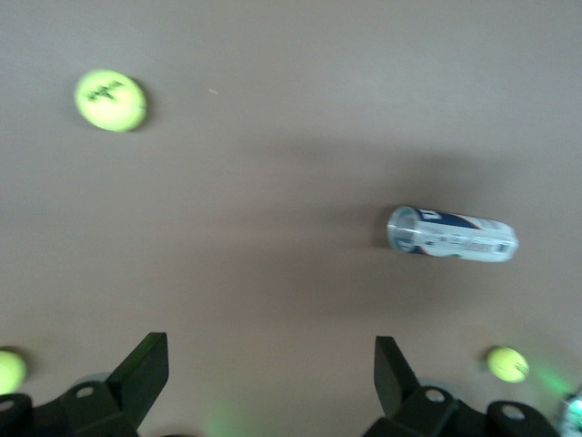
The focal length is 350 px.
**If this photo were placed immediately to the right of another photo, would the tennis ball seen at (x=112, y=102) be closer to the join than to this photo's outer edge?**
Yes

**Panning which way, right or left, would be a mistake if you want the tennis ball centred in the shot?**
Right

